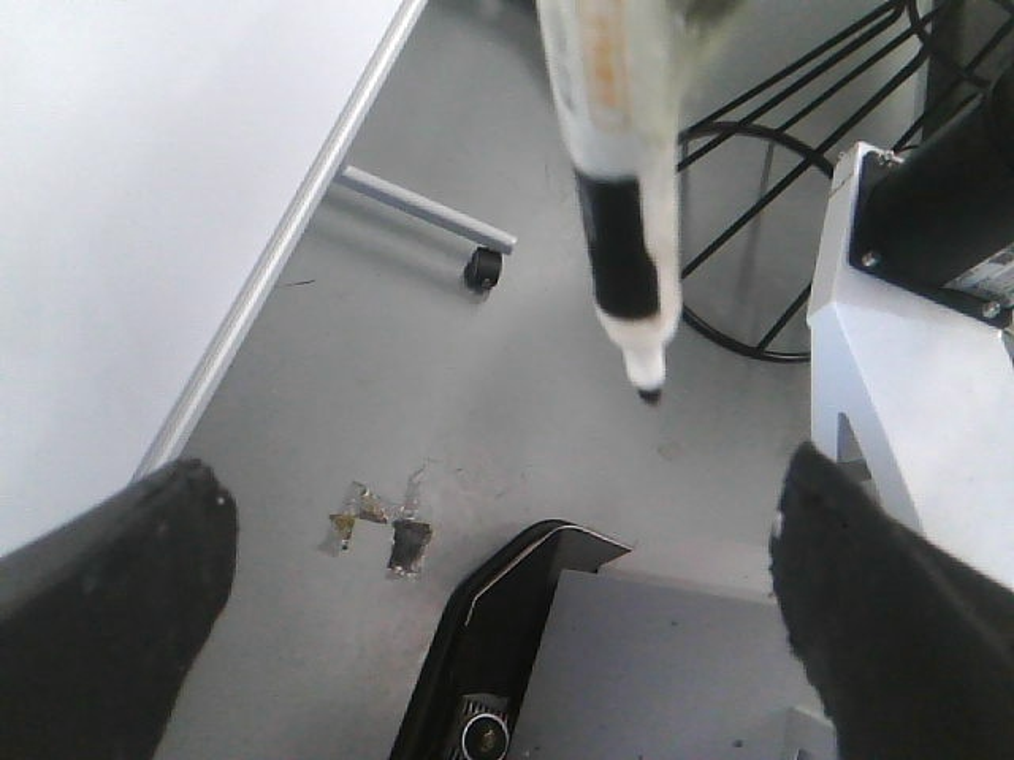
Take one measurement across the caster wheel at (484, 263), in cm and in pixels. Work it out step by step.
Physical size ~ 7.5 cm
Edges: (475, 292), (490, 248)
Apparent size = sqrt((490 - 475)**2 + (292 - 248)**2) = 46 px
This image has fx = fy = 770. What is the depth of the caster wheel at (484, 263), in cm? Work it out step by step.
Depth = focal length * physical size / apparent size = 770 * 7.5 / 46 = 125.5 cm
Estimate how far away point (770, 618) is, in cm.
56.9
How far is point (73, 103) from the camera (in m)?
0.298
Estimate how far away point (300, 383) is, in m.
1.067
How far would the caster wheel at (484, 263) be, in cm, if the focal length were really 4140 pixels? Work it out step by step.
Depth = focal length * physical size / apparent size = 4140 * 7.5 / 46 = 675.0 cm
